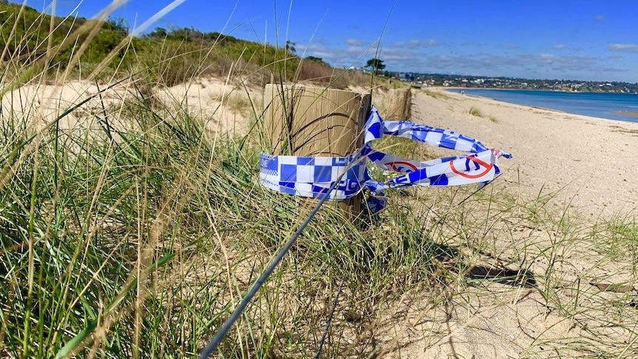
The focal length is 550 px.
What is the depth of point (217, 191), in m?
1.010
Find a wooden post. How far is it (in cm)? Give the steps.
Position in the image: (317, 123)
Edge pixels: (265, 88), (354, 150)
Size in pixels = √((354 - 265)² + (150 - 88)²) = 108 px
True size ≈ 20.2 cm
Distance = focal length × true size / size in pixels = 550 × 20.2 / 108 = 102.9 cm
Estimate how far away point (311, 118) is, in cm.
101.2
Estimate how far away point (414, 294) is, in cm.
97.8
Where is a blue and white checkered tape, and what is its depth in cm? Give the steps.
Position in the image: (357, 171)
Edge pixels: (259, 175), (508, 153)
Size in pixels = √((508 - 259)² + (175 - 153)²) = 250 px
True size ≈ 45.6 cm
Distance = focal length × true size / size in pixels = 550 × 45.6 / 250 = 100.3 cm
